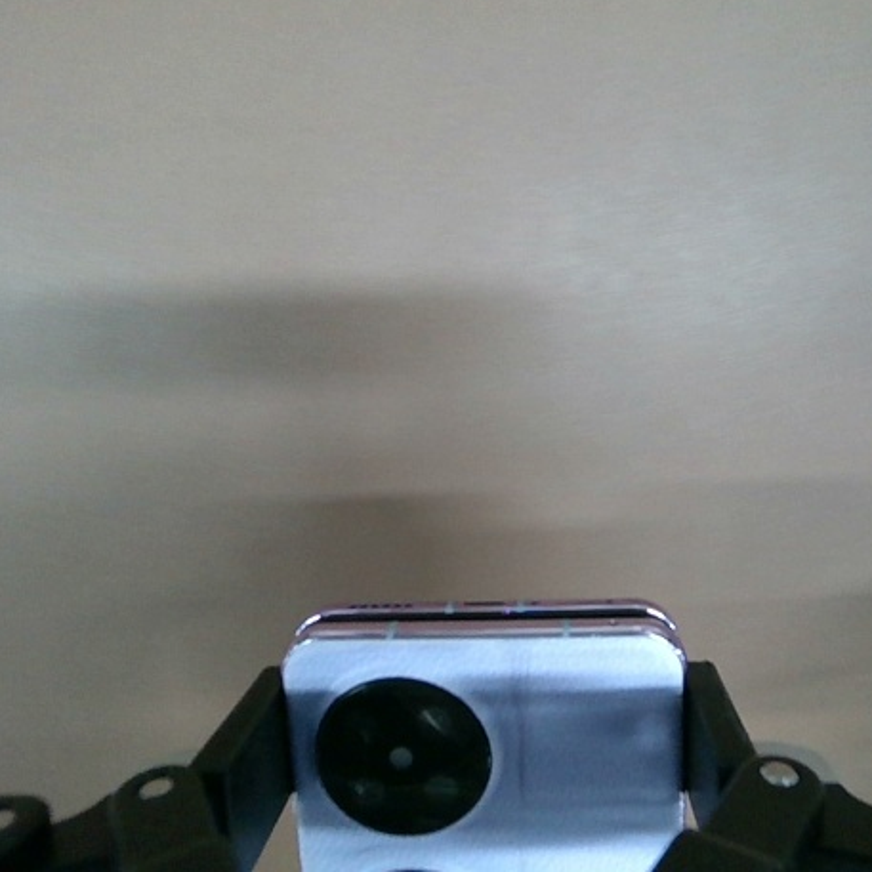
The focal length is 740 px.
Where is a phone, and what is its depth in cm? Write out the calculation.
Location: (498, 737)
Edges: (290, 735), (682, 735)
Apparent size = 682 - 290 = 392 px
Actual size ≈ 7.2 cm
Depth = focal length × actual size / apparent size = 740 × 7.2 / 392 = 13.6 cm
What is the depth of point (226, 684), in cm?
26.9
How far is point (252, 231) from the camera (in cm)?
24.4
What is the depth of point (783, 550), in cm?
27.0
